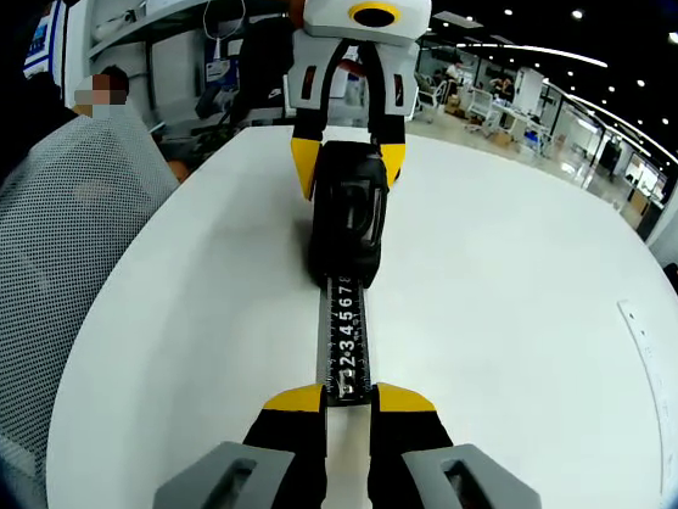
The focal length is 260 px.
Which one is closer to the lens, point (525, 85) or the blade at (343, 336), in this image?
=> The blade at (343, 336).
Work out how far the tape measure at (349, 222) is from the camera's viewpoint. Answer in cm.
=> 15.2cm.
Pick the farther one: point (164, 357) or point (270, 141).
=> Point (270, 141).
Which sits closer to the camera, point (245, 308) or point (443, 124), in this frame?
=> Point (245, 308).
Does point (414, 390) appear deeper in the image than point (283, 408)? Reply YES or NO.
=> YES.
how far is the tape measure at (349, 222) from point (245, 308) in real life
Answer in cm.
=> 8.8cm.
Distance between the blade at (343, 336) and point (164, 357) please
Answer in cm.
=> 11.5cm.
